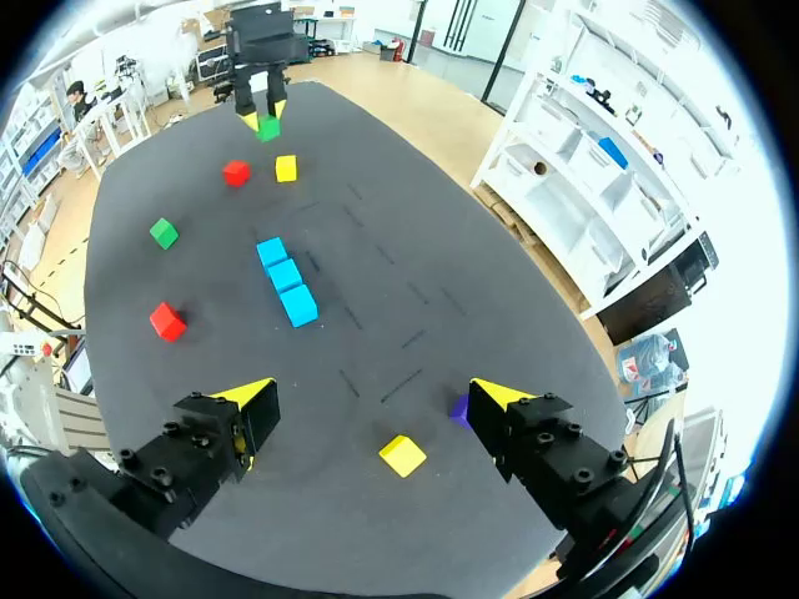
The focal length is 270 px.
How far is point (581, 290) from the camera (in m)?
1.209
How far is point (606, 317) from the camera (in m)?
1.226
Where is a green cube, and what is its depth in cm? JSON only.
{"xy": [165, 233], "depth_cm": 26.9}
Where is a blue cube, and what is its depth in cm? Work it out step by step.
Position in the image: (297, 302)
Opposite edges: (292, 290), (308, 322)
Apparent size = √((308 − 292)² + (322 − 290)²) = 36 px
True size ≈ 3.7 cm
Distance from the camera = focal length × true size ÷ apparent size = 270 × 3.7 ÷ 36 = 27.8 cm
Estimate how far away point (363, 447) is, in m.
0.229
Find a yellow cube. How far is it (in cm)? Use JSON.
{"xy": [401, 454], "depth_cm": 20.4}
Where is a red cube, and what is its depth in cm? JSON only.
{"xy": [165, 318], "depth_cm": 21.7}
